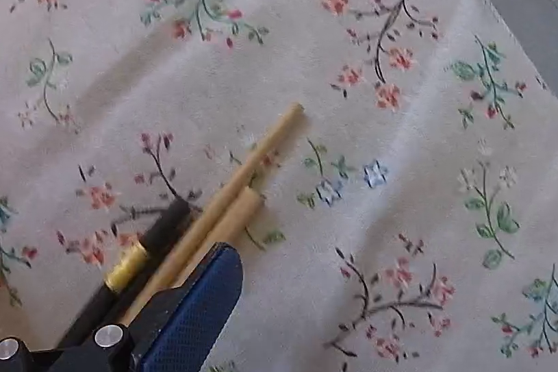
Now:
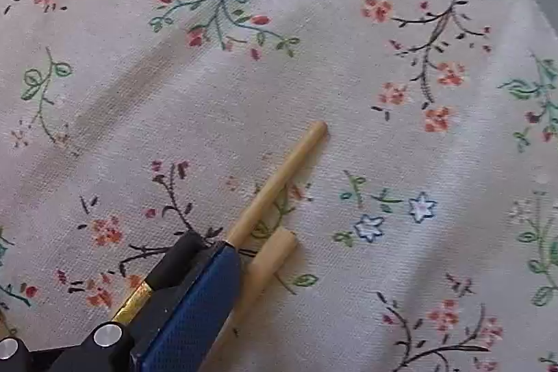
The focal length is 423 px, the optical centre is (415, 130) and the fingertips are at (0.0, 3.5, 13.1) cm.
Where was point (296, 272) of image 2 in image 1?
[265, 230]
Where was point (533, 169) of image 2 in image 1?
[477, 142]
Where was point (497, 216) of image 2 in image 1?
[445, 183]
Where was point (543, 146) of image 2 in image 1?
[488, 122]
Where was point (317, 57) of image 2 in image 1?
[283, 44]
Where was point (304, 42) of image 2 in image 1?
[272, 31]
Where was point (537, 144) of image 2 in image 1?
[481, 120]
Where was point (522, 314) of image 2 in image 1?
[473, 275]
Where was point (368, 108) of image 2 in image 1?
[328, 87]
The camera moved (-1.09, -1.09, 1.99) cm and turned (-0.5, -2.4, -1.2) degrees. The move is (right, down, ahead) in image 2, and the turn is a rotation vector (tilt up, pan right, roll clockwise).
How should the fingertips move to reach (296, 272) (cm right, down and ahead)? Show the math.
In image 1: (265, 230)
Lens distortion: too large to triangulate
Depth by eye ≈ 11.9 cm
Right of the camera ≈ -3.6 cm
Down from the camera ≈ 4.3 cm
Offset = (right, down, depth) - fingertips = (-3.6, 4.3, 11.9) - (0.0, 3.5, 13.1) = (-3.6, 0.8, -1.2) cm
Between the fingers? maybe
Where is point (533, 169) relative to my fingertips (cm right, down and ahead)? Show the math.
In image 1: (477, 142)
Lens distortion: small
With the camera's turn undone = (477, 142) rotated by (0.5, 2.4, 1.2) degrees = (495, 140)
Shift in x = 495 - 533 = -38 px
Pixels from centre = 495 - 415 = 80 px
Depth = (focal length * move right - pixels from centre * move ahead) / shift = (423 * (-1.09) - 80 * 1.99) / (-38) = (-461.07 - 159.2) / (-38) = -620.27 / (-38) = 16.3 cm
Right of the camera ≈ 4.7 cm
Down from the camera ≈ 1.5 cm
Offset = (right, down, depth) - fingertips = (4.7, 1.5, 16.3) - (0.0, 3.5, 13.1) = (4.7, -2.0, 3.2) cm
Between the fingers? no
